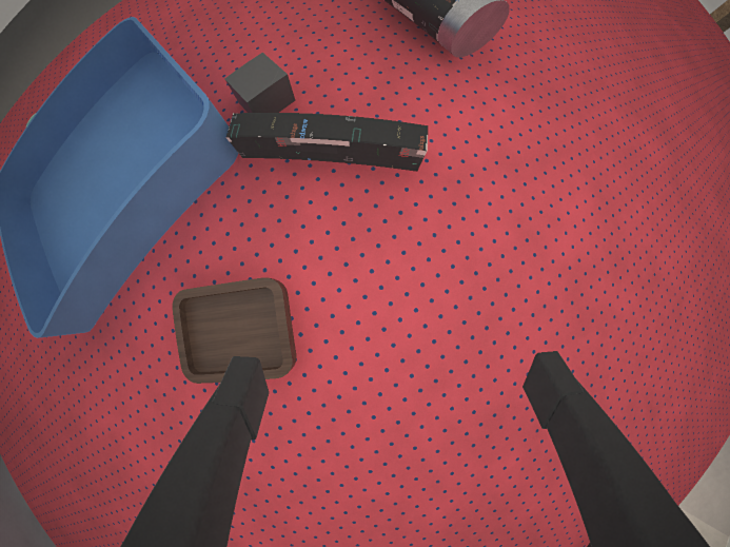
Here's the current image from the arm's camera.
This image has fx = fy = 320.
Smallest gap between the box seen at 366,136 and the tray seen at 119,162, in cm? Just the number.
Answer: 0.4
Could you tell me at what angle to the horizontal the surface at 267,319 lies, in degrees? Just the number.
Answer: 0
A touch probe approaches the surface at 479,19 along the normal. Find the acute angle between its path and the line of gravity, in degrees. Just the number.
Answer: 90
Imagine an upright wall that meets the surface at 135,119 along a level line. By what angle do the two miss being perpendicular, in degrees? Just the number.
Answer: 0
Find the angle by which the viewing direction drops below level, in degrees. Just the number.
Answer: 86
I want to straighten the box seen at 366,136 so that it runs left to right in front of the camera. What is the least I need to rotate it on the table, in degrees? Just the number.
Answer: 6
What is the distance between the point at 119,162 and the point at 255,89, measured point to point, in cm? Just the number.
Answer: 13.8
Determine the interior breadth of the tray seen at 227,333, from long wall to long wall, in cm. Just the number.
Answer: 5.0
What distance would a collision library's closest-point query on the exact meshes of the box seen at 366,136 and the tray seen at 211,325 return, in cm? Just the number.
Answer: 8.2
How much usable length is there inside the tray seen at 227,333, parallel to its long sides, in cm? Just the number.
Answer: 6.7
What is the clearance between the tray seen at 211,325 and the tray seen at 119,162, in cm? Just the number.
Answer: 4.7
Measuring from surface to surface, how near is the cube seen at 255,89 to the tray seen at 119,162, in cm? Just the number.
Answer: 1.8
